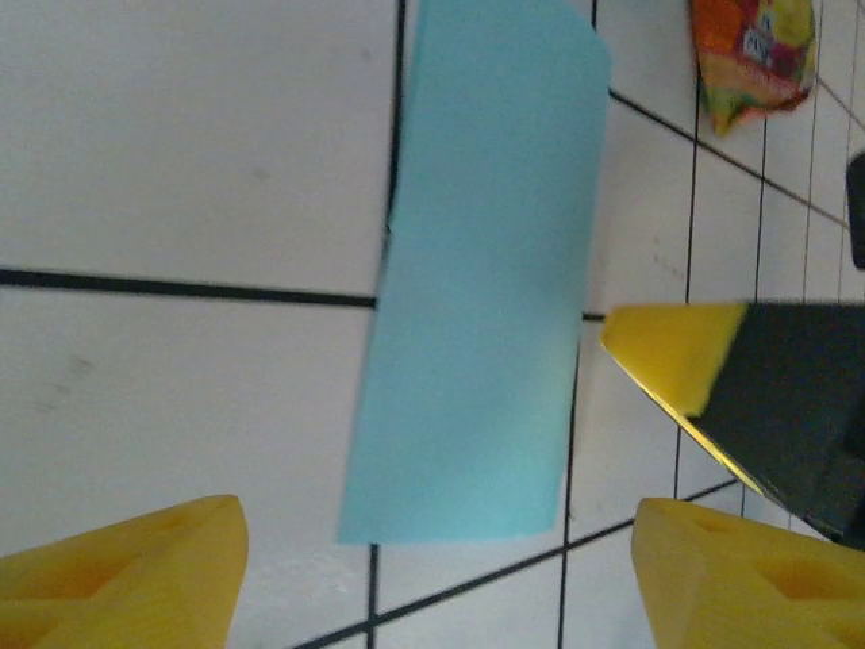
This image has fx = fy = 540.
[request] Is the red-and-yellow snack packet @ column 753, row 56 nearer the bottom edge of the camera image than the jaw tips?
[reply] no
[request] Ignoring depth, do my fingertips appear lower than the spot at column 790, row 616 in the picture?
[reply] no
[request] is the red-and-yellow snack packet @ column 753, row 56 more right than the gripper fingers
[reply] yes
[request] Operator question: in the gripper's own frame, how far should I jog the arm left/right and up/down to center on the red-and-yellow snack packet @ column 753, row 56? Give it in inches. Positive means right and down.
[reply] (6.5, -3.0)
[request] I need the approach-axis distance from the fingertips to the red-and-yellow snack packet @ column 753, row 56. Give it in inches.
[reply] 9.6
